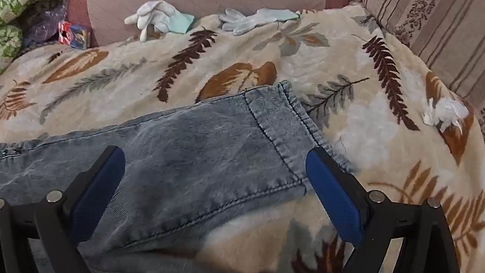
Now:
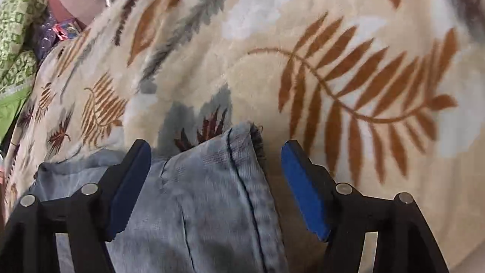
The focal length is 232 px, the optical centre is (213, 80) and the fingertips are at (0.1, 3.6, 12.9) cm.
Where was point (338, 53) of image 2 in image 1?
[428, 194]
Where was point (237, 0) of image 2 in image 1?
[346, 124]
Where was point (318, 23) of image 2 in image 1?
[416, 169]
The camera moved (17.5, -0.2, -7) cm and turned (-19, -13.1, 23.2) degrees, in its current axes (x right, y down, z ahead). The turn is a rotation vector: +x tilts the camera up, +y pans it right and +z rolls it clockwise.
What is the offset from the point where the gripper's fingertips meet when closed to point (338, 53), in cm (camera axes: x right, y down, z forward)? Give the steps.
Same point in image 1: (428, 194)
Lens distortion: too large to triangulate
Depth by eye ≈ 16.5 cm
Right of the camera ≈ 10.0 cm
Down from the camera ≈ -2.1 cm
Offset = (right, down, depth) - fingertips = (10.0, -2.1, 16.5) - (0.1, 3.6, 12.9) = (9.9, -5.7, 3.6) cm
Between the fingers? no
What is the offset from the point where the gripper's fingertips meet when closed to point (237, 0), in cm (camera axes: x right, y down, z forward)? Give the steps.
Same point in image 1: (346, 124)
Lens distortion: too large to triangulate
Depth by eye ≈ 26.5 cm
Right of the camera ≈ 2.9 cm
Down from the camera ≈ -9.6 cm
Offset = (right, down, depth) - fingertips = (2.9, -9.6, 26.5) - (0.1, 3.6, 12.9) = (2.8, -13.2, 13.6) cm
Between the fingers? no
